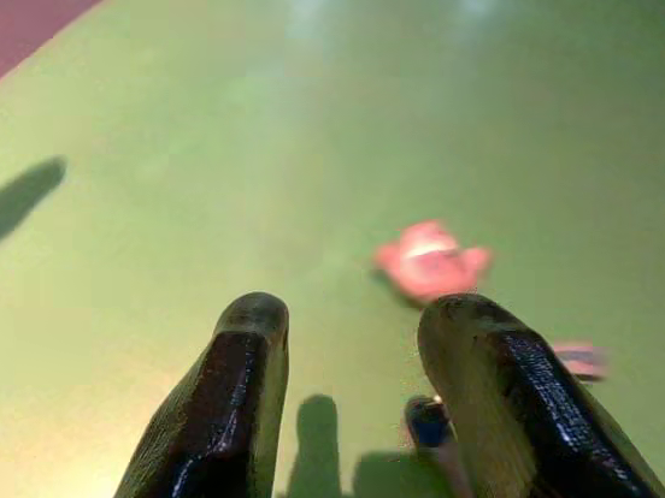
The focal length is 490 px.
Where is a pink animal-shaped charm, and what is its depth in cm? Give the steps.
Location: (425, 264)
Endpoints: (394, 243), (475, 289)
Size in the image = √((475 − 394)² + (289 − 243)²) = 93 px
Physical size ≈ 4.0 cm
Distance from the camera = focal length × physical size / size in the image = 490 × 4.0 / 93 = 21.1 cm
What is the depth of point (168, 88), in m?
0.26
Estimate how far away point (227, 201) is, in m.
0.23
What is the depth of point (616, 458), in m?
0.06
